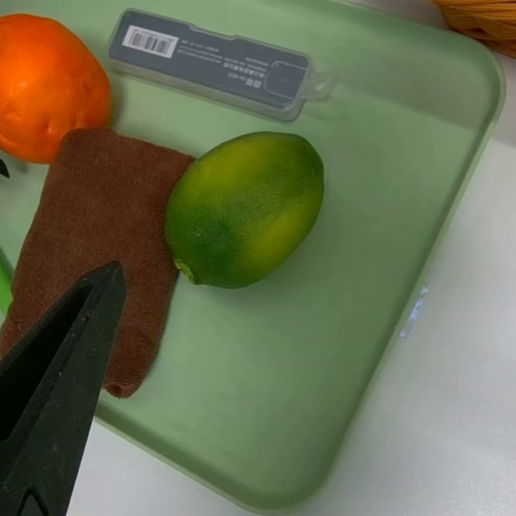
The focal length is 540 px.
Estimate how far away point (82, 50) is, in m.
0.284
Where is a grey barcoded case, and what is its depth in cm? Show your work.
Pixel: (214, 64)
Endpoints: (110, 38), (326, 96)
Size in pixels = √((326 - 110)² + (96 - 38)²) = 224 px
Real size ≈ 13.6 cm
Distance = focal length · real size / size in pixels = 540 · 13.6 / 224 = 32.8 cm
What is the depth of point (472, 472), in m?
0.259
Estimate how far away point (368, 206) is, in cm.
29.0
